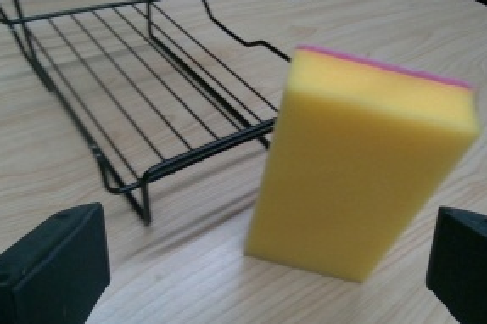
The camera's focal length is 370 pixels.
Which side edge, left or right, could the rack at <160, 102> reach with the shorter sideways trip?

left

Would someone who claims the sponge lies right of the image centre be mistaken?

no

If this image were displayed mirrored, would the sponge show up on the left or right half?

left

